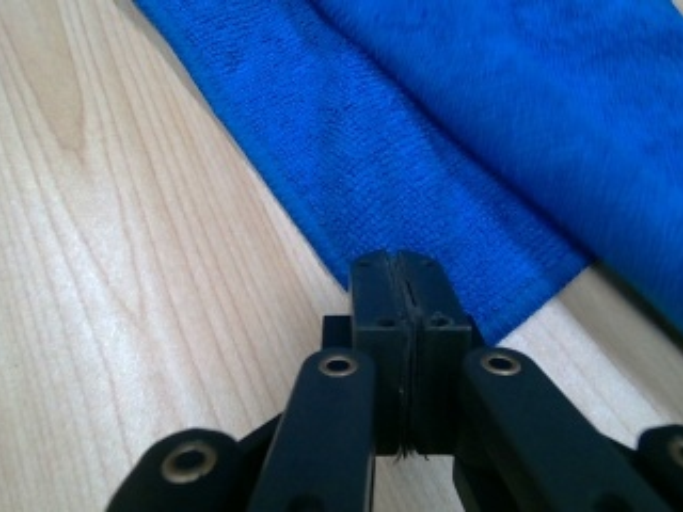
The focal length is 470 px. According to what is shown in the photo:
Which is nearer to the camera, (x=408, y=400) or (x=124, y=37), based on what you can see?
(x=408, y=400)

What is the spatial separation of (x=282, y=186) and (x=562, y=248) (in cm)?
7.8

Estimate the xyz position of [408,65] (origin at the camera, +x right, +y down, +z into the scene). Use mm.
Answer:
(20, -57, 137)

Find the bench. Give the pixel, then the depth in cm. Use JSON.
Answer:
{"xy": [62, 265], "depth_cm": 11.4}

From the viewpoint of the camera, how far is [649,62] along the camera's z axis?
0.469 feet

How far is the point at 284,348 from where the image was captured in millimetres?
109

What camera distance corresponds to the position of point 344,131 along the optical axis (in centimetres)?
12.0

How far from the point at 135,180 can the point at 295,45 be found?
6.4 cm

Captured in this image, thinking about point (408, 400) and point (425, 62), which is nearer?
point (408, 400)

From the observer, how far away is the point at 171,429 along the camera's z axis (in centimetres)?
10.1

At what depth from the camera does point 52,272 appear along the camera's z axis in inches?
4.45

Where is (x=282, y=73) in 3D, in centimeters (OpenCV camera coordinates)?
(-1.8, -5.6, 14.1)

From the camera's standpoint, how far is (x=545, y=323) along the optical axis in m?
0.116

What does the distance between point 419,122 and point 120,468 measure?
0.380ft

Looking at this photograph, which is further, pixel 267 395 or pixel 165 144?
pixel 165 144

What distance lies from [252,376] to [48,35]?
123 millimetres

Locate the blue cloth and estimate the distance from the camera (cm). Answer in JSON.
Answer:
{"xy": [500, 118], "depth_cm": 12.6}

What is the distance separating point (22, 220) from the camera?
0.386 ft

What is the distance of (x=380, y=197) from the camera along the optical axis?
0.109 meters
